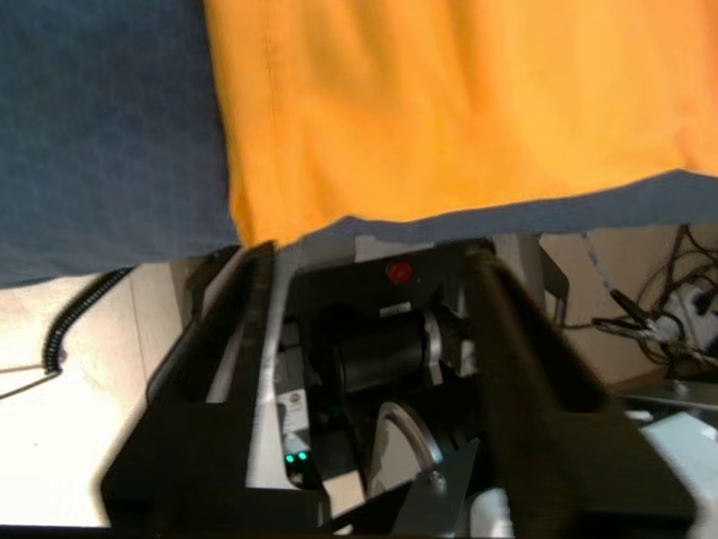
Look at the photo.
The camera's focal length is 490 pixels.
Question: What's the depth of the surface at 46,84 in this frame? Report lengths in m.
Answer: 0.121

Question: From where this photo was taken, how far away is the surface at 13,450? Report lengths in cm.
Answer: 70.2

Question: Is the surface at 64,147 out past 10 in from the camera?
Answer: No

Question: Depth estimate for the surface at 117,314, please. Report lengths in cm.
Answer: 70.5

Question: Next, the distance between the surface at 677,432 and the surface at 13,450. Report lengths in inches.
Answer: 33.2

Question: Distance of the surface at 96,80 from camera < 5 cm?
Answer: No

